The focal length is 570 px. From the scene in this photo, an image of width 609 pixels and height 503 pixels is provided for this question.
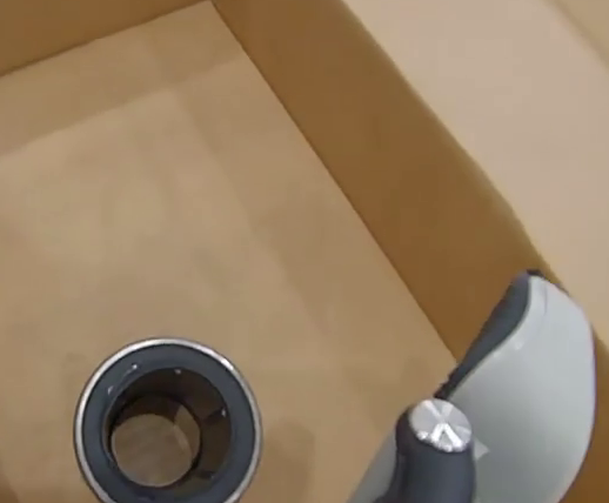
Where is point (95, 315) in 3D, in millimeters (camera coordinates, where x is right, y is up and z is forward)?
(-85, -26, 216)

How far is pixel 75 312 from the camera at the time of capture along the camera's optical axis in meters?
0.215

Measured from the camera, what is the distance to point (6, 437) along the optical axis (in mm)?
190

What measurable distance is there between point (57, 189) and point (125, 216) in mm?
33

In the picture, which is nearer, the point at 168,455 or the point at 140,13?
the point at 168,455

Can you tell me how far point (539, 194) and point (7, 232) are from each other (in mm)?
204

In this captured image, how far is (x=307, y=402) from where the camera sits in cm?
22.8

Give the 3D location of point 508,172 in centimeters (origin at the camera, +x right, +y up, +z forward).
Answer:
(6.7, 2.7, 21.4)

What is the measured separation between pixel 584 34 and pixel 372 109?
0.196m

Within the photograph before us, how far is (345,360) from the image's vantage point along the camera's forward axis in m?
0.239

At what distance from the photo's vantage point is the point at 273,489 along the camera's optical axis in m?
0.213

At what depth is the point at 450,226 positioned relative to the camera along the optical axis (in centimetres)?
22.5

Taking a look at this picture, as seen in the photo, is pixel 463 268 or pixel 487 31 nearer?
pixel 463 268

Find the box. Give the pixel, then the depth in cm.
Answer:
(12,17), 21.8 cm

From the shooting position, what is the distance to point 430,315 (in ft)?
0.830

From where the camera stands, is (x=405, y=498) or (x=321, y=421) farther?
(x=321, y=421)

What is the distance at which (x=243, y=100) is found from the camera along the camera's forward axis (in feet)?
0.889

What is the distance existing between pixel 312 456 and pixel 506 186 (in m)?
0.120
